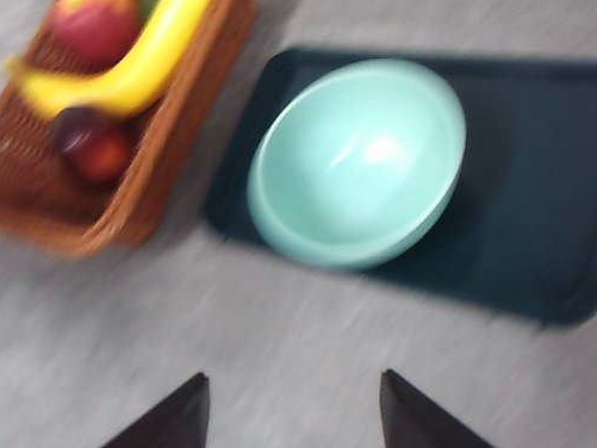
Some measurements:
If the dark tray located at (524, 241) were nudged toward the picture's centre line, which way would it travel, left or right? Left
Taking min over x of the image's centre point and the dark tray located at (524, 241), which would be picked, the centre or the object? The centre
